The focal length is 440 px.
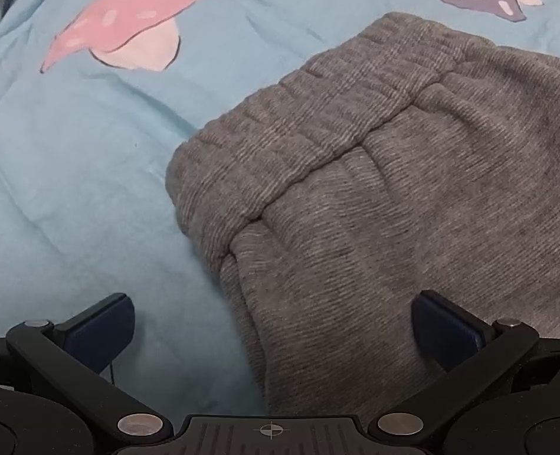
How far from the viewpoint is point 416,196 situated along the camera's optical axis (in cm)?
13.9

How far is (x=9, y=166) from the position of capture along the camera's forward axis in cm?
21.2

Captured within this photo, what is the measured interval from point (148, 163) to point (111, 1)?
0.666 feet

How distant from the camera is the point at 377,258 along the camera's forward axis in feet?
0.427

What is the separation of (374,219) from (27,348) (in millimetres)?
102

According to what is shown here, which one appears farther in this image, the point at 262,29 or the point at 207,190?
the point at 262,29

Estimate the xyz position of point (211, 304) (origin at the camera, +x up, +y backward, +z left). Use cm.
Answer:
(-2.9, -16.3, 2.5)

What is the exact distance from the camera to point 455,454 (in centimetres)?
5.5

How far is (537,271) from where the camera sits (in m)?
0.129

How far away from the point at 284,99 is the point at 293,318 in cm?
8.1

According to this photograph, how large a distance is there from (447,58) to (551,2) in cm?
25.5

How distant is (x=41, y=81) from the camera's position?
0.850ft

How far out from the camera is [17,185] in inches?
8.00

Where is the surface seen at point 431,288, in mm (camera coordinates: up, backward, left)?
(-20, -134, -48)

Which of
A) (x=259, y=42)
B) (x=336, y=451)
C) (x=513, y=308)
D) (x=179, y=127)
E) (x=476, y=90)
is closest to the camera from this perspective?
(x=336, y=451)

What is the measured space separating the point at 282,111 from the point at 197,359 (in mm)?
93

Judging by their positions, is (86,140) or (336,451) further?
(86,140)

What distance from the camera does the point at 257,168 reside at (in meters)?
0.142

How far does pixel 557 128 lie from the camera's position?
0.137 m

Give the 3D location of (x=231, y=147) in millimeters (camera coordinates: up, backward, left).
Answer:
(27, -150, 17)

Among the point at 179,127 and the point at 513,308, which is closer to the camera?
the point at 513,308

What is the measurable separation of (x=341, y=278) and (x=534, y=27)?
0.275 m

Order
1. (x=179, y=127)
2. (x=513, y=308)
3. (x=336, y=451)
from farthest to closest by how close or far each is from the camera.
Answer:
(x=179, y=127)
(x=513, y=308)
(x=336, y=451)
